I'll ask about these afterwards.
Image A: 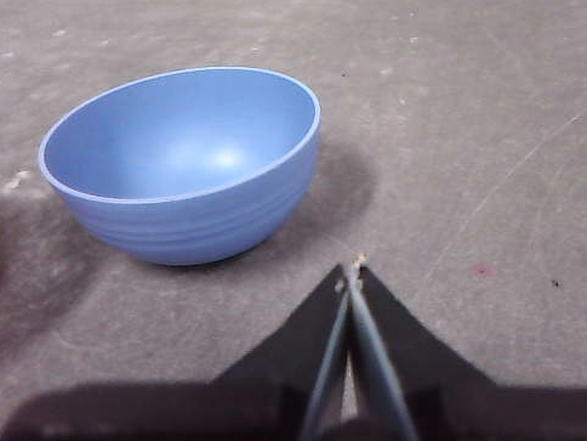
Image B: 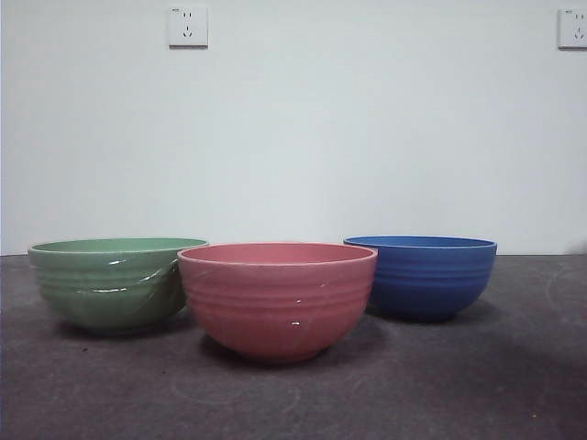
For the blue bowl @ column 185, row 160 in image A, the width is thirteen centimetres.
